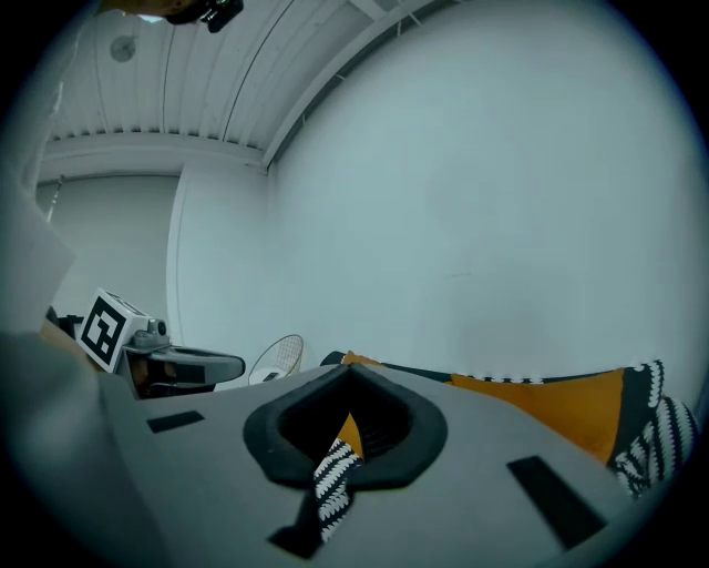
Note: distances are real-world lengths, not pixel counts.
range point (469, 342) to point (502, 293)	20.5cm
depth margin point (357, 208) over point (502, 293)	44.0cm
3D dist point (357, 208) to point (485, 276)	69.5cm
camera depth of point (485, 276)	47.3cm
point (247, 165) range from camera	166.3cm
